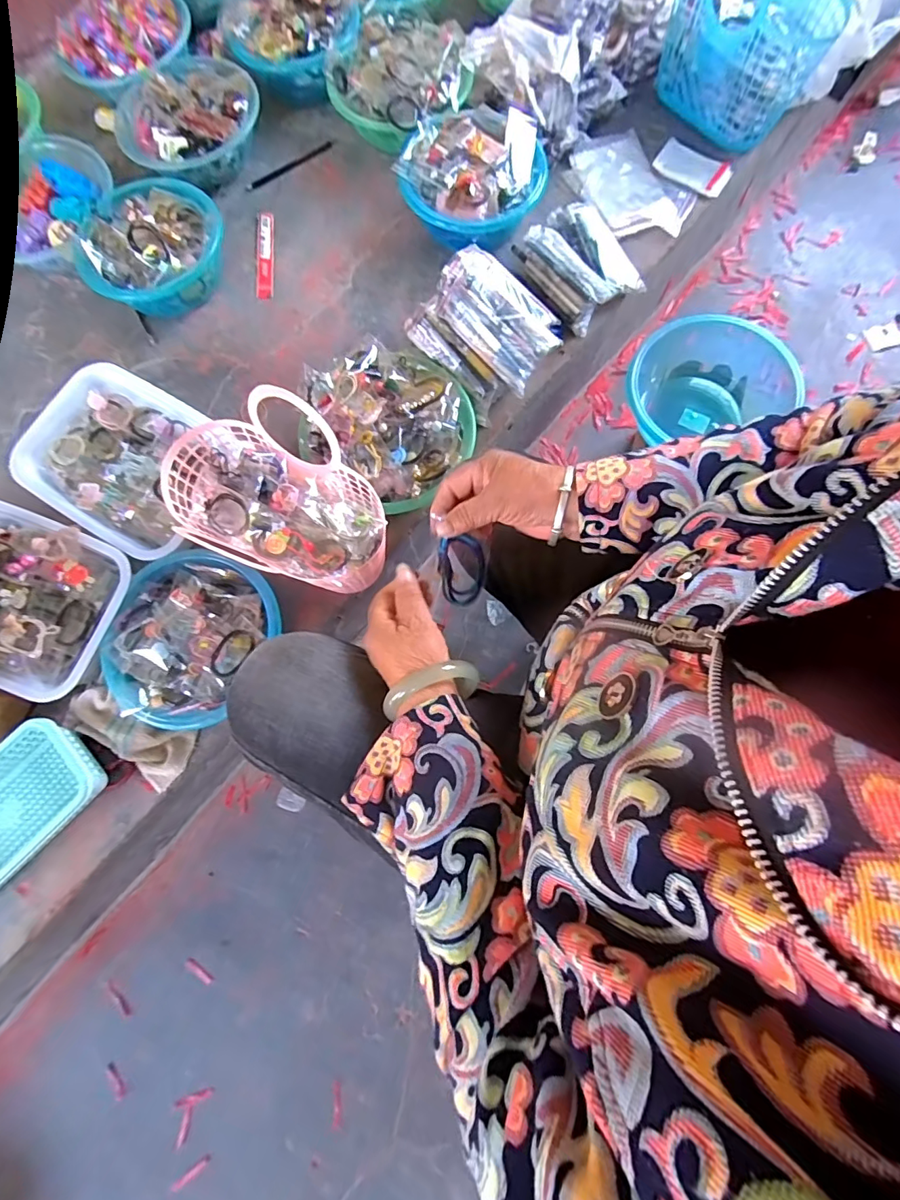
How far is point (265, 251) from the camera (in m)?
0.821
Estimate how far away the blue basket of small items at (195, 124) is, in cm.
84.5
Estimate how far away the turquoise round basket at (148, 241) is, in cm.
77.7
